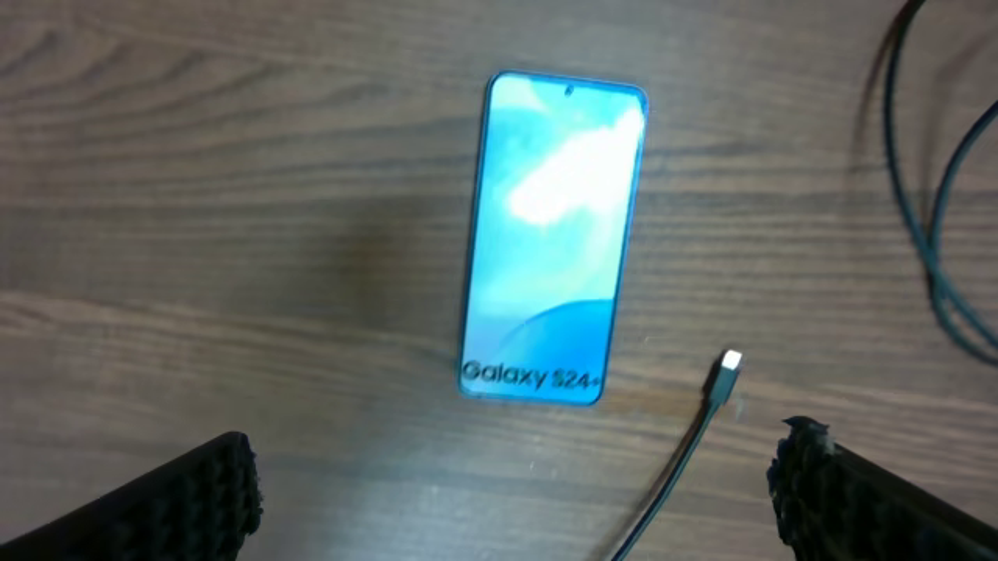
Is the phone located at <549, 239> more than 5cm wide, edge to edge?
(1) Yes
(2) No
1
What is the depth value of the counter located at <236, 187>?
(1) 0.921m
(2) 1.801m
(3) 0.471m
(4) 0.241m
4
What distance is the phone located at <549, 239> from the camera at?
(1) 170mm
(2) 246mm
2
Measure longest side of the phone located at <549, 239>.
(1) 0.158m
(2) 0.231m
1
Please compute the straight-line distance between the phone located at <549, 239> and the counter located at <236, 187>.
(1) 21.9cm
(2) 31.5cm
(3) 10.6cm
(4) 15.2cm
4
